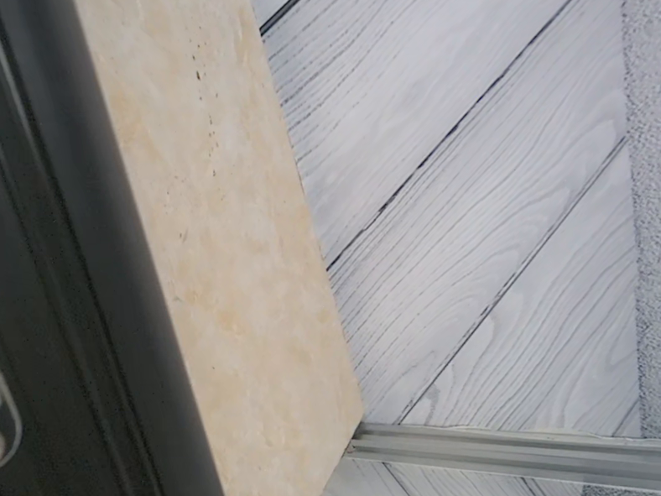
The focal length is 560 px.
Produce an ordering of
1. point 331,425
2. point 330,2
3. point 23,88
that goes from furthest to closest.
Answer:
point 331,425 → point 330,2 → point 23,88

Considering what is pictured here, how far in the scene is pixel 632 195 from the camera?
54.2 centimetres

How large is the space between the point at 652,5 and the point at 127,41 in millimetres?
361

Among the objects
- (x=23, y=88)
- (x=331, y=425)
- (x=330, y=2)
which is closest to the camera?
(x=23, y=88)

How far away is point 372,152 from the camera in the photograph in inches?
22.15

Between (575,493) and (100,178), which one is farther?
(575,493)

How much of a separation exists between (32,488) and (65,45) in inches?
2.57

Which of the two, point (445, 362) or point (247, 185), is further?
point (445, 362)

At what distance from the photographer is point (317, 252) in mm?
585

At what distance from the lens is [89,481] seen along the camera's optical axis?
0.270 feet

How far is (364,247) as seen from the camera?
59.9 centimetres

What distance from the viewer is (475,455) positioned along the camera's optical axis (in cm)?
62.2

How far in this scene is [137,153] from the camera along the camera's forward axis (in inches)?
14.54

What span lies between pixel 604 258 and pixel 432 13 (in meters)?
0.236

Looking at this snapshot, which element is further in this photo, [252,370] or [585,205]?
[585,205]

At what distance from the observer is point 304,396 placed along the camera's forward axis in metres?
0.546

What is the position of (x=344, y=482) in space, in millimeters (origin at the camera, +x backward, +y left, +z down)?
(-638, -15, 247)

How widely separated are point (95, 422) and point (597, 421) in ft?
1.995

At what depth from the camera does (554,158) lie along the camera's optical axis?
541mm

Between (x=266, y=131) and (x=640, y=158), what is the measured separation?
0.926 feet

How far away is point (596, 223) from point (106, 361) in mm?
526

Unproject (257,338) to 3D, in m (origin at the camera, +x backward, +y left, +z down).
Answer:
(-0.479, 0.062, 0.072)

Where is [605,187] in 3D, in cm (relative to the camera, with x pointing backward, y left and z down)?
(-54.2, -20.3, -3.7)
